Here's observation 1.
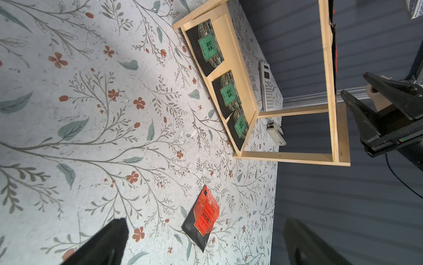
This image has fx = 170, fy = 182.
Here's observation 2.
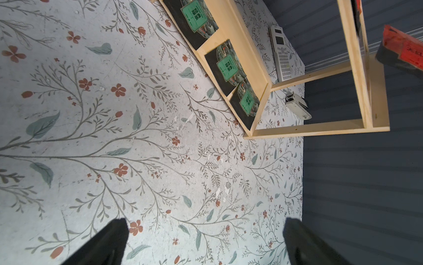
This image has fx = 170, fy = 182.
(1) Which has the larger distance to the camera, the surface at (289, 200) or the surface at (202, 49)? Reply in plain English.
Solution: It would be the surface at (289, 200).
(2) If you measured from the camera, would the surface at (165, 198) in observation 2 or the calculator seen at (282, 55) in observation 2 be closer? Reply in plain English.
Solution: Pretty sure it's the surface at (165, 198) in observation 2.
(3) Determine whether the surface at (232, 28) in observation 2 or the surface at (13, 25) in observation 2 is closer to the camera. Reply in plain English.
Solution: It looks like the surface at (13, 25) in observation 2 is nearer.
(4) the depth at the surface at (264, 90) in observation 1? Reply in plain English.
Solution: The camera is 60.9 centimetres from the surface at (264, 90) in observation 1.
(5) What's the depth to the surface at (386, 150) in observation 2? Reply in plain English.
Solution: Estimated at 54.7 centimetres.
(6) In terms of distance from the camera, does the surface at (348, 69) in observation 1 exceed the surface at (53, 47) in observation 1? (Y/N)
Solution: Y
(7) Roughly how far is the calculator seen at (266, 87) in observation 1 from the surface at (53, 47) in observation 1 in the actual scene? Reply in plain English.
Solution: I'd say 58.5 centimetres.
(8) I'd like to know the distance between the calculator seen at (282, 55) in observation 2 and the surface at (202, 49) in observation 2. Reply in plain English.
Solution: 36.1 centimetres or so.
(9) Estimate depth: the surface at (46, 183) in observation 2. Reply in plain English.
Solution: Its depth is about 15.9 centimetres.
